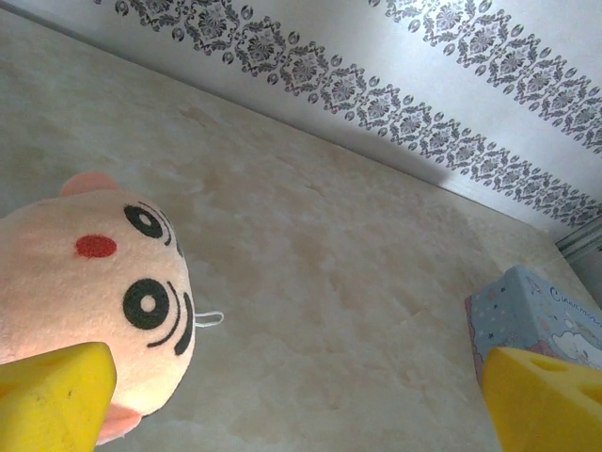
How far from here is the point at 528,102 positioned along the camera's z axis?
1.727 ft

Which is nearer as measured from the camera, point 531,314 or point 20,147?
point 20,147

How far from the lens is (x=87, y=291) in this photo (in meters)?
0.149

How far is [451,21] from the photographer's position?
1.418 ft

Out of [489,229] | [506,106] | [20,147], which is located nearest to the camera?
[20,147]

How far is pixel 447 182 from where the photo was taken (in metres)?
0.628

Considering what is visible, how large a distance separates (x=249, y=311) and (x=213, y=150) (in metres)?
0.184

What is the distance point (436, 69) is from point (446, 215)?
21.6cm

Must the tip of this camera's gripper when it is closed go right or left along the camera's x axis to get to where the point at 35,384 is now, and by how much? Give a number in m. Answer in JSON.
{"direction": "left", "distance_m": 0.050}

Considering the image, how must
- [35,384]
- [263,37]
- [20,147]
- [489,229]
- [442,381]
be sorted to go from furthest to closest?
1. [489,229]
2. [263,37]
3. [442,381]
4. [20,147]
5. [35,384]

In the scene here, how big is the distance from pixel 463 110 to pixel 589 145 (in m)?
0.253

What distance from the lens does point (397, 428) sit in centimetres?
28.9

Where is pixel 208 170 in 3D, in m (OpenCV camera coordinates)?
(-0.085, -0.057, 0.364)

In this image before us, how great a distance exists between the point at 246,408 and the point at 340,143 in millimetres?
399

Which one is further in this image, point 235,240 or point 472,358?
point 472,358

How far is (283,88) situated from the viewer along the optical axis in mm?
473

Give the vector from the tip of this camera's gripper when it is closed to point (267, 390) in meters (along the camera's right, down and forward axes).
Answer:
(-0.020, 0.078, 0.162)

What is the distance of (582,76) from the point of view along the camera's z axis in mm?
504

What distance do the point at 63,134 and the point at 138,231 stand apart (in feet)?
0.630

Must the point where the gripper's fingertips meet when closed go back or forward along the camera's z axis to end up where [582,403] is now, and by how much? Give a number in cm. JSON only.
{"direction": "back", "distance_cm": 2.9}

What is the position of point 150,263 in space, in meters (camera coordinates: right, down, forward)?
(-0.067, 0.016, 0.170)

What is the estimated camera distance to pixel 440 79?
19.18 inches

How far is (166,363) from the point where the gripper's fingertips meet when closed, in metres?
0.095

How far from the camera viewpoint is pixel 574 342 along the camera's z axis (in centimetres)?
36.3

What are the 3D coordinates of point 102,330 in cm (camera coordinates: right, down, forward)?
(-7.7, 4.1, 14.8)

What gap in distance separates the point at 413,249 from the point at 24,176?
403 mm

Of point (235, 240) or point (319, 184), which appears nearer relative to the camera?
point (235, 240)
